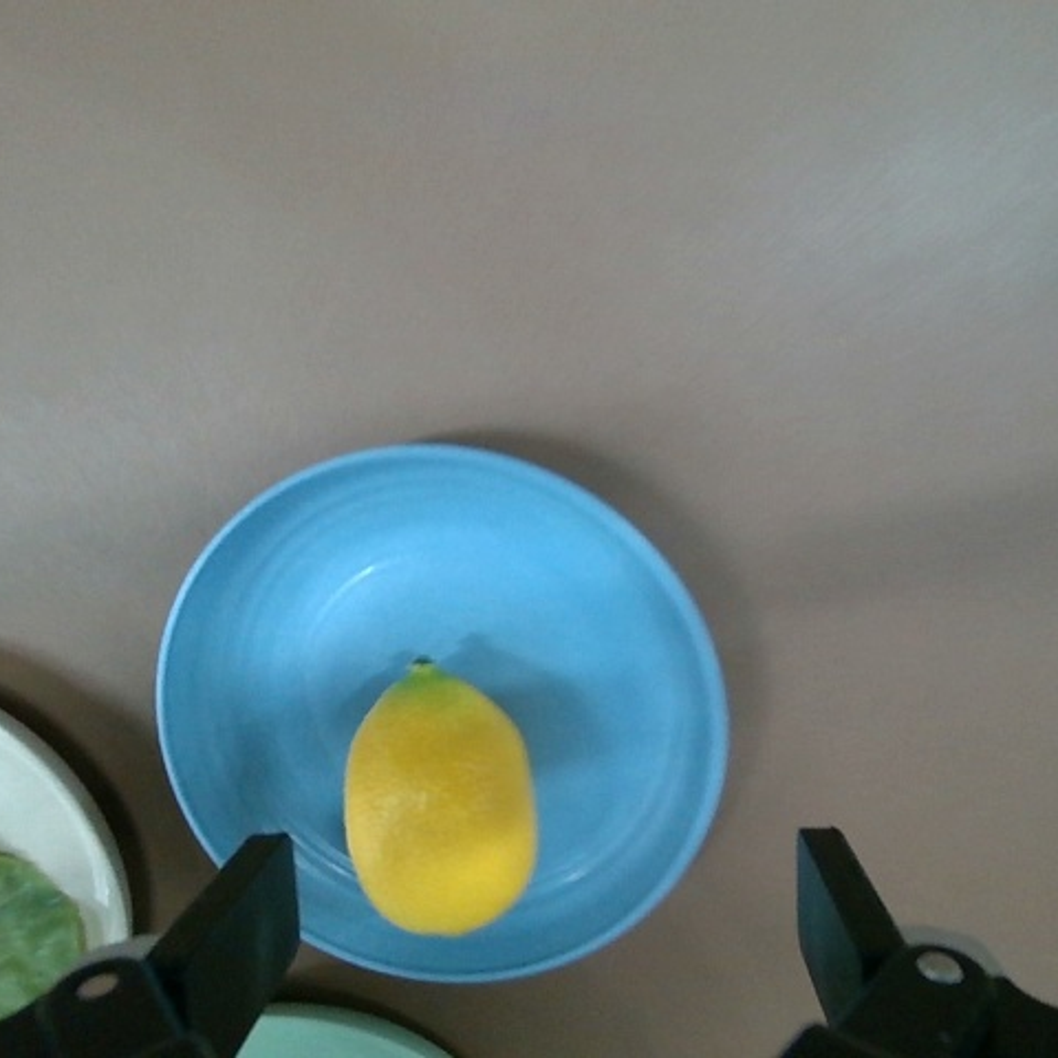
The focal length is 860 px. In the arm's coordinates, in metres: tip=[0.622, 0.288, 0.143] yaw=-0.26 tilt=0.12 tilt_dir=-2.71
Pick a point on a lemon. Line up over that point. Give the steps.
Lemon: pixel (441, 799)
Going straight down, the gripper lands at: (604, 633)
Gap right in the picture: about -0.046 m
Gap up in the picture: about -0.038 m
Picture right, in the arm's axes = (cos(yaw), sin(yaw)) = (cos(-0.26), sin(-0.26)) = (0.966, -0.257)
Picture up, in the arm's axes = (-sin(yaw), cos(yaw)) = (0.257, 0.966)
Move = gap right * picture right + gap up * picture up = -0.046 * (0.966, -0.257) + (-0.038) * (0.257, 0.966) = (-0.054, -0.025) m
New position = tip + move = (0.622, 0.288) + (-0.054, -0.025) = (0.568, 0.263) m
Length of the move = sqrt((-0.054)^2 + (-0.025)^2) = 0.060 m
Lined up before the move (within 0.02 m)? 0.060 >= 0.02, so no
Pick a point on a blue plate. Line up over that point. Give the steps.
Blue plate: pixel (556, 574)
Going straight down, the gripper lands at: (604, 633)
Gap right in the picture: about -0.016 m
Gap up in the picture: about 0.021 m
Picture right, in the arm's axes = (cos(yaw), sin(yaw)) = (cos(-0.26), sin(-0.26)) = (0.966, -0.257)
Picture up, in the arm's axes = (-sin(yaw), cos(yaw)) = (0.257, 0.966)
Move = gap right * picture right + gap up * picture up = -0.016 * (0.966, -0.257) + 0.021 * (0.257, 0.966) = (-0.010, 0.024) m
New position = tip + move = (0.622, 0.288) + (-0.010, 0.024) = (0.612, 0.312) m
Length of the move = sqrt((-0.010)^2 + 0.024^2) = 0.026 m
Lined up before the move (within 0.02 m)? 0.026 >= 0.02, so no
